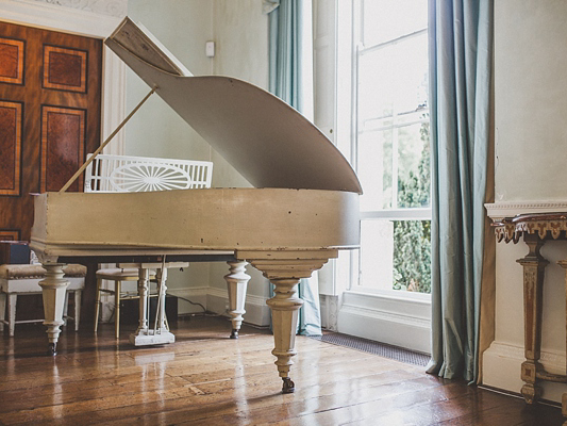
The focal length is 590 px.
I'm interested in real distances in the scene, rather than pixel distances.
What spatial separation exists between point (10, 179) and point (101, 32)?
54.7 inches

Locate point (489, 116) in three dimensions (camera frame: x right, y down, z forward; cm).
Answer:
(99, -46, 281)

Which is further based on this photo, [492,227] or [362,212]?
[362,212]

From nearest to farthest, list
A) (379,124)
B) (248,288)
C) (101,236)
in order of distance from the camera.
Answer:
(101,236) → (379,124) → (248,288)

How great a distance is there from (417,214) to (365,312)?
0.77 meters

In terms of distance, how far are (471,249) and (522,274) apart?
0.30 metres

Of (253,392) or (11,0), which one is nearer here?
(253,392)

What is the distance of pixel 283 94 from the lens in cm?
438

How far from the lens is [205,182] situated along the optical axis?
4.26 m

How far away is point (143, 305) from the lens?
3.60 metres

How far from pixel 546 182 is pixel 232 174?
2933 millimetres

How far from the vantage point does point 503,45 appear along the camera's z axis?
2734 mm

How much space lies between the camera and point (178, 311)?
5177 millimetres

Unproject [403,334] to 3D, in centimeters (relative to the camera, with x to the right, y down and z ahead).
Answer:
(74, 75, 362)

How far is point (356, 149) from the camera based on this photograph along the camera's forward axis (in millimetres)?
4161

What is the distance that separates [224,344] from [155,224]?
69.5 inches

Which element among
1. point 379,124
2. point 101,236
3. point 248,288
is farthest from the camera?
point 248,288

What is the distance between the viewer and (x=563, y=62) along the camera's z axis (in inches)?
98.3

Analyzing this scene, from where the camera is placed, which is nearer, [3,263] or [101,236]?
[101,236]

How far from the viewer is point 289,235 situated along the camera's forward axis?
7.21 ft

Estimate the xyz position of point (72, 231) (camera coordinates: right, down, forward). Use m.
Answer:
(-0.93, 0.08, 2.63)

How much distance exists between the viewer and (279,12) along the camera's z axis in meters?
4.52

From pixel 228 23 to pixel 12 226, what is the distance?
97.7 inches
